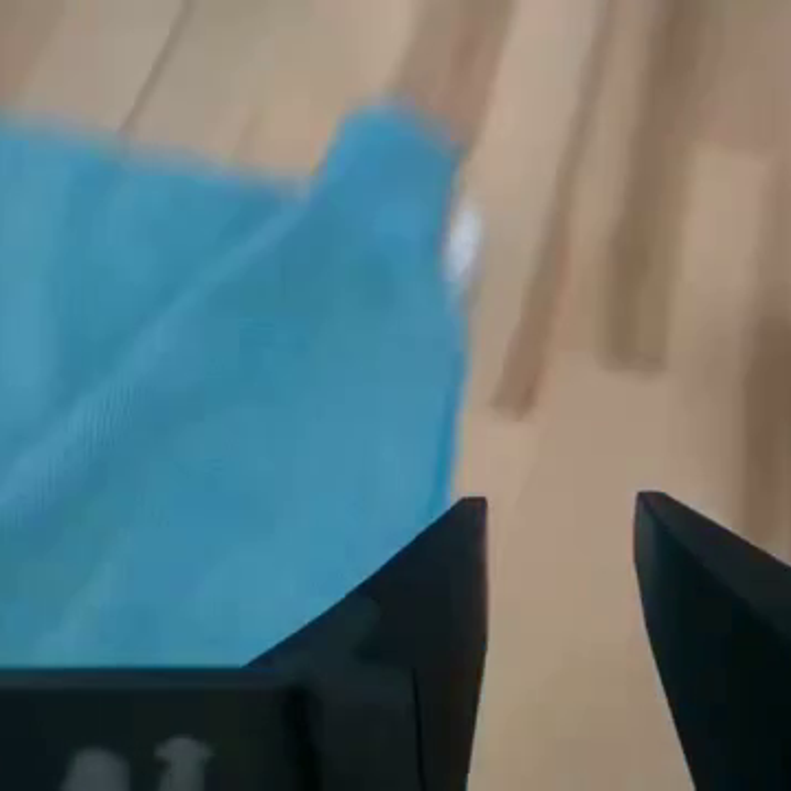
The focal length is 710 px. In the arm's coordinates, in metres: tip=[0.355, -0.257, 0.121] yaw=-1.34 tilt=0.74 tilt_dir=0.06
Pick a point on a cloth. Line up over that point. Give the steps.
Cloth: at (126, 359)
Going straight down, the gripper lands at: (466, 606)
Error right in the picture ≈ -0.115 m
Error up in the picture ≈ 0.077 m
Picture right, in the arm's axes = (cos(yaw), sin(yaw)) = (cos(-1.34), sin(-1.34)) = (0.229, -0.973)
Picture up, in the arm's axes = (-sin(yaw), cos(yaw)) = (0.973, 0.229)
Move = error right · picture right + error up · picture up = -0.115 · (0.229, -0.973) + 0.077 · (0.973, 0.229) = (0.049, 0.130) m
Goal = tip + move = (0.355, -0.257) + (0.049, 0.130) = (0.404, -0.127) m
Length of the move = √(0.049² + 0.130²) = 0.139 m
Lined up already (within 0.02 m)? 0.139 ≥ 0.02, so no
